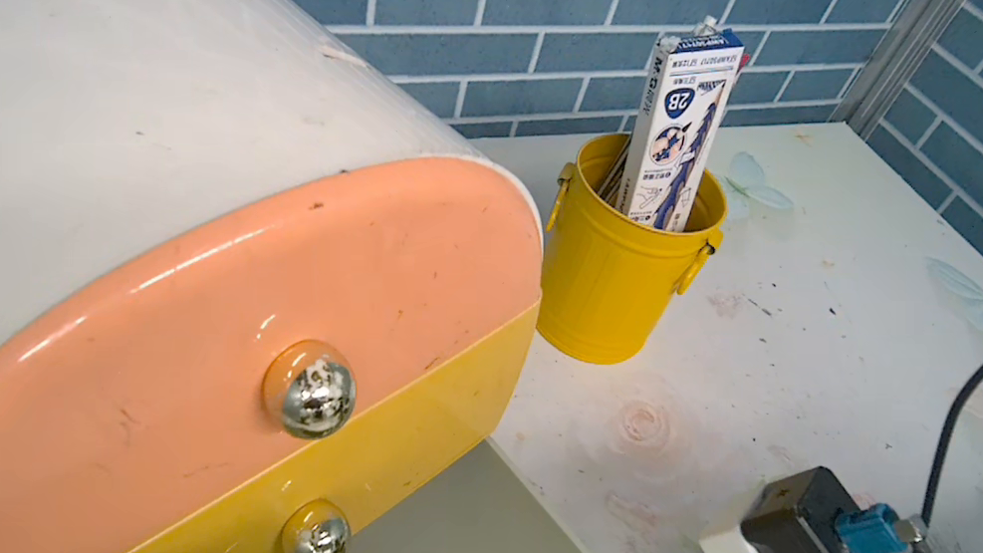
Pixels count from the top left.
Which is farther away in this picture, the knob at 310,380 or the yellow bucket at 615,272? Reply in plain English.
Comparing how far the knob at 310,380 and the yellow bucket at 615,272 are from the camera, the farther is the yellow bucket.
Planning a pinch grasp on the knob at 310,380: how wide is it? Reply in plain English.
Side to side, the width of the knob at 310,380 is about 2.3 centimetres.
